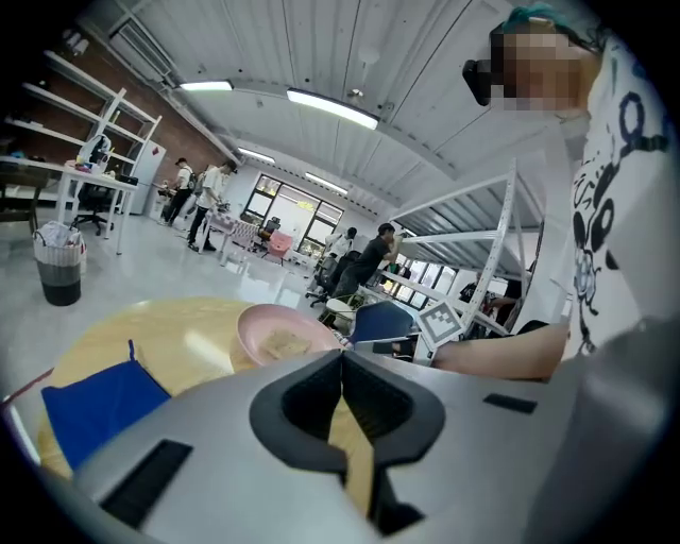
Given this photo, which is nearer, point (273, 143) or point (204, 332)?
point (204, 332)

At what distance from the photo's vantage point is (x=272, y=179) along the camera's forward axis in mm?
4511

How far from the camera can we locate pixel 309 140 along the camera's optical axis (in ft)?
9.432

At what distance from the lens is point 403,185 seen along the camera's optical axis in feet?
10.271

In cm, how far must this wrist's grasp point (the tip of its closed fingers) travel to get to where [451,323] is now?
21.1

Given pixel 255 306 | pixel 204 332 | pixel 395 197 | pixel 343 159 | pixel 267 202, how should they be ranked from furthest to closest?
pixel 267 202 → pixel 395 197 → pixel 343 159 → pixel 255 306 → pixel 204 332

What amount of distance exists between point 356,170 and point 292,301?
126.43 inches

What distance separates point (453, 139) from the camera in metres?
1.441

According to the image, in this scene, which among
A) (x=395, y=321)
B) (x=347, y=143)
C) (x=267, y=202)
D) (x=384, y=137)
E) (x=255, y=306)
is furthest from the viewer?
(x=267, y=202)

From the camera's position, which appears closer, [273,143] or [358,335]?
[358,335]

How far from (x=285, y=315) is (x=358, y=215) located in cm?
504.9

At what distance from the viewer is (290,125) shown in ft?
8.231

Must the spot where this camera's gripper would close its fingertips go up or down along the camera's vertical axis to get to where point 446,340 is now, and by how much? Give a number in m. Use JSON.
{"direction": "down", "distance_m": 0.054}

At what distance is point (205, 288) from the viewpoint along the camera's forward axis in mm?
1563

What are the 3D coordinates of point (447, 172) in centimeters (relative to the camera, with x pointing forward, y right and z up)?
(189.3, 162.3, 147.5)

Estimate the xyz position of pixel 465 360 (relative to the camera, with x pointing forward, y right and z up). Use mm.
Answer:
(199, 205, -143)

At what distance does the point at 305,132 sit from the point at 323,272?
2863 mm

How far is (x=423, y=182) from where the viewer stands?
2671 millimetres

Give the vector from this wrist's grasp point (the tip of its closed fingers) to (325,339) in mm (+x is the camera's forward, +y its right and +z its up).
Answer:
(329, -44, -140)

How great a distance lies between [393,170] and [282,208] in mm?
3470

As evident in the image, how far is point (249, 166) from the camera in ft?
14.208

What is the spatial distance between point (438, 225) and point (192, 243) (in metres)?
3.886

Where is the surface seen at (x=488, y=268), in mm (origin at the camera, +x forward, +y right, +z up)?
(650, 768, 19)

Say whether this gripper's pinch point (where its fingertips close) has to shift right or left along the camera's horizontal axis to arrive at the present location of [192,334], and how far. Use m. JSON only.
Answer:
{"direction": "left", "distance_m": 0.272}

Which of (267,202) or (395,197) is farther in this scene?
(267,202)

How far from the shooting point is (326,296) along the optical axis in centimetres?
282.4

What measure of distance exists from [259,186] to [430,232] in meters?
5.035
